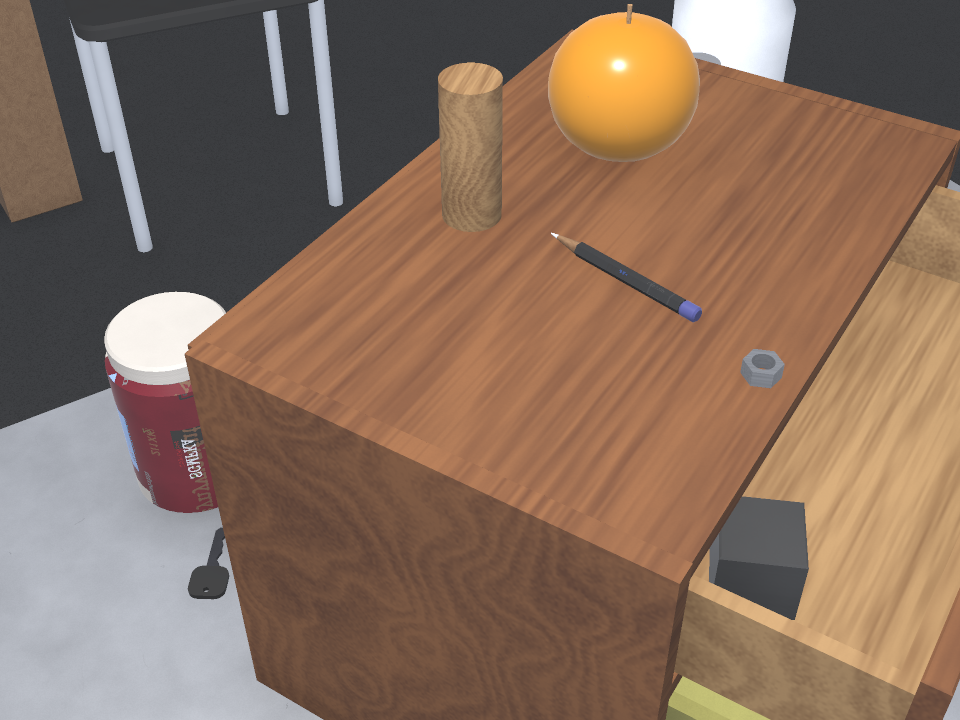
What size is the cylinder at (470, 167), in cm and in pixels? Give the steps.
Real size ≈ 8.6 cm
Opposite edges: (470, 63), (470, 231)
Apparent size = 231 − 63 = 168 px
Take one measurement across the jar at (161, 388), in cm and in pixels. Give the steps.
Real size ≈ 14.7 cm
Opposite edges: (157, 505), (166, 292)
Apparent size = √((166 − 157)² + (505 − 292)²) = 213 px
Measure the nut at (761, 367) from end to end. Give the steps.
Real size ≈ 1.8 cm
Opposite edges: (742, 365), (782, 371)
Apparent size = √((782 − 742)² + (371 − 365)²) = 40 px
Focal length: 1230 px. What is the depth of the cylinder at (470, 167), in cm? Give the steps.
Distance = focal length × real size ÷ apparent size = 1230 × 8.6 ÷ 168 = 63.0 cm
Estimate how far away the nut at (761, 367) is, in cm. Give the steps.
Distance = focal length × real size ÷ apparent size = 1230 × 1.8 ÷ 40 = 55.4 cm
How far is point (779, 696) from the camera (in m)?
0.505
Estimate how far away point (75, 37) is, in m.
2.405
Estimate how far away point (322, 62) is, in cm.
221.7
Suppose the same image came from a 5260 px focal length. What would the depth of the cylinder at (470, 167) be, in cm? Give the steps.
Distance = focal length × real size ÷ apparent size = 5260 × 8.6 ÷ 168 = 269.3 cm
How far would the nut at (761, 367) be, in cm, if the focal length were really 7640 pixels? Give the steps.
Distance = focal length × real size ÷ apparent size = 7640 × 1.8 ÷ 40 = 343.8 cm
